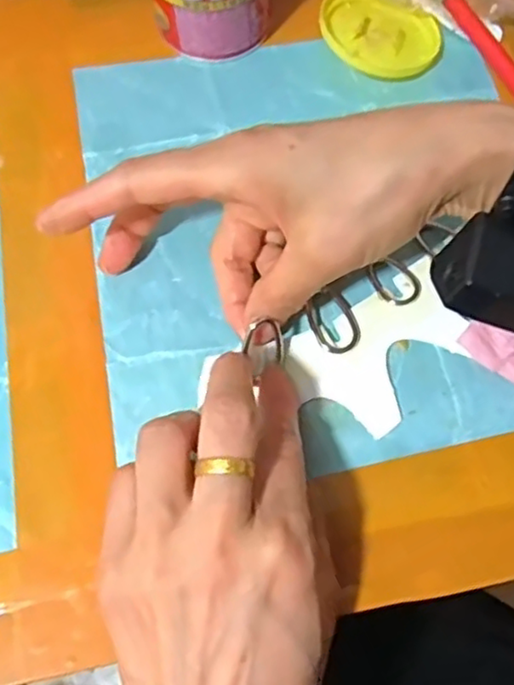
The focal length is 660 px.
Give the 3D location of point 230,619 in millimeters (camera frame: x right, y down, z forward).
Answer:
(-8, 87, 216)

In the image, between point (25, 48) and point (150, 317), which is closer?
point (150, 317)

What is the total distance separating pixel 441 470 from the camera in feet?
0.93

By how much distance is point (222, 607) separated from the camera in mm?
215

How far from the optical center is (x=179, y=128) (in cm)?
34.5

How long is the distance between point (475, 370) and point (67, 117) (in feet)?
0.80

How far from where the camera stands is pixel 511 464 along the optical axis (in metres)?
0.28

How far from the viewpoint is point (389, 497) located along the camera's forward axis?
28.0cm

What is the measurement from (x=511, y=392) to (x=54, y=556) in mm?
204

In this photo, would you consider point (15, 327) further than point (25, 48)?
No

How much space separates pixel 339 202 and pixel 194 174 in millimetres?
56

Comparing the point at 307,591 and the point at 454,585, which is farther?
the point at 454,585

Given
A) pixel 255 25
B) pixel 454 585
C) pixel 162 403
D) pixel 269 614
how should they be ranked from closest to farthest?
pixel 269 614 → pixel 454 585 → pixel 162 403 → pixel 255 25

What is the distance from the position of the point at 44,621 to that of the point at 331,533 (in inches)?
4.61

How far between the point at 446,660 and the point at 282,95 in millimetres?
370

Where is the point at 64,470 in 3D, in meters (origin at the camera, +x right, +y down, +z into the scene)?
(-0.079, 0.052, 0.282)

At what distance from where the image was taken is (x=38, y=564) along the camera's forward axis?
0.905 feet

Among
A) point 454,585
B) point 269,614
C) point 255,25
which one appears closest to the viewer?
point 269,614

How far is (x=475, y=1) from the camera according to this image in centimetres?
35.4

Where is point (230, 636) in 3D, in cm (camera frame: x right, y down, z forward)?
(-0.8, 9.2, 21.6)

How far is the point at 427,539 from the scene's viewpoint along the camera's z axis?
0.898 ft

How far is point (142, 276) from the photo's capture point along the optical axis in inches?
12.49

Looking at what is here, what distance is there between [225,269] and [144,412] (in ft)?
0.24
